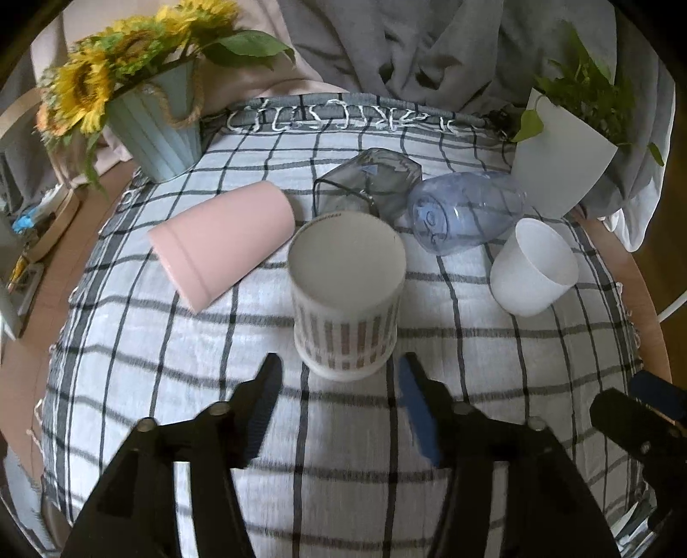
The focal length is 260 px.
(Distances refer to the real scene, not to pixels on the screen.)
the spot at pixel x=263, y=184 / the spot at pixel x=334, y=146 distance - 18.0 centimetres
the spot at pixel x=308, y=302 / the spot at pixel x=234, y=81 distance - 41.2 centimetres
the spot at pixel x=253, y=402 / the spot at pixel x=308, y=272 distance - 5.2 centimetres
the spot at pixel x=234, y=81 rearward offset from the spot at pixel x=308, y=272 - 18.7 centimetres
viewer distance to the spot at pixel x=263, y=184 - 19.1 centimetres
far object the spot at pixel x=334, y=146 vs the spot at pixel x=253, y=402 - the spot at pixel x=334, y=146
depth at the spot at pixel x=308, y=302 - 9.7 centimetres
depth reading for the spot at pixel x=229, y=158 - 31.4 centimetres
